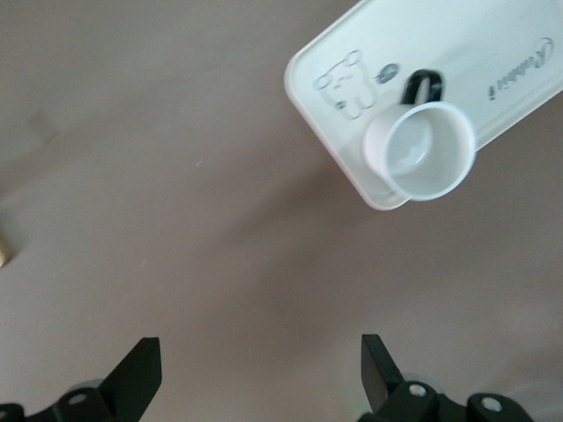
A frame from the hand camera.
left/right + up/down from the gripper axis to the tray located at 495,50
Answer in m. right by 0.252 metres and up by 0.230 metres
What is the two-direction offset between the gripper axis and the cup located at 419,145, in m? right by 0.174 metres and up by 0.124 metres
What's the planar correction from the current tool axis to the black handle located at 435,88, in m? right by 0.160 metres and up by 0.172 metres
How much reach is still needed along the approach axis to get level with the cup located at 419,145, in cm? around 26.2 centimetres
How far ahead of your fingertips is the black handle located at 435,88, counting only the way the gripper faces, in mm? around 189 millimetres
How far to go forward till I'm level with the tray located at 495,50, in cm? around 24.5 centimetres
